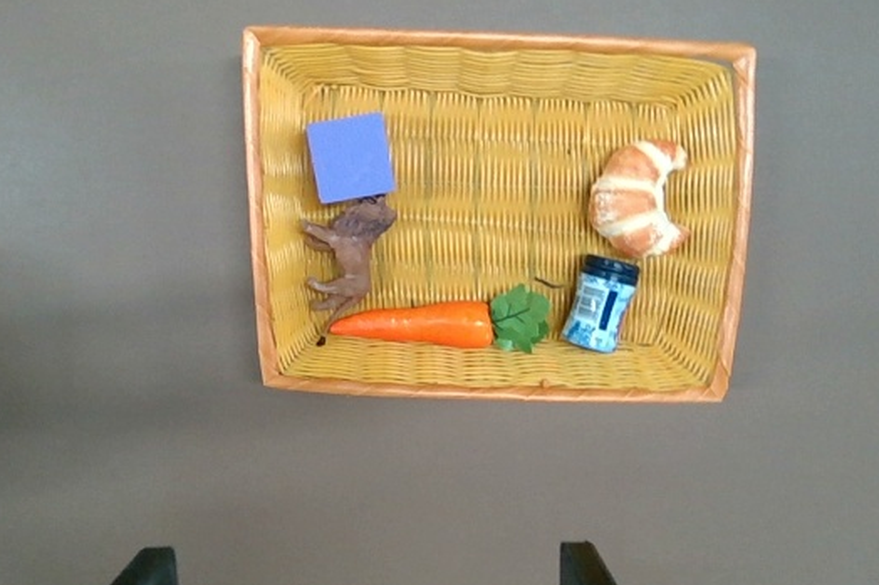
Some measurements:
<question>To line the tool tip up with the orange basket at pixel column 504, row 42, do you move up or down in the image?</question>
<answer>Up, toward the orange basket.</answer>
<question>if the hand moves 20 centimetres straight ahead, does it still fall short of the purple cube</question>
<answer>Yes</answer>
<question>In which lateral direction, left or right, does the purple cube sit relative to the gripper?</question>
<answer>I'm going with left.</answer>
